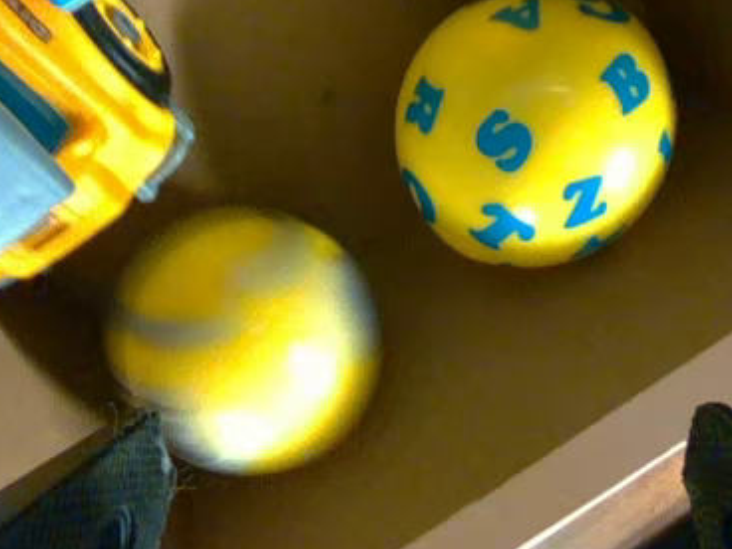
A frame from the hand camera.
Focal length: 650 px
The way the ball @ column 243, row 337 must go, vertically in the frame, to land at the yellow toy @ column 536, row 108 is up.
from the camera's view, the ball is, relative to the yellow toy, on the left.
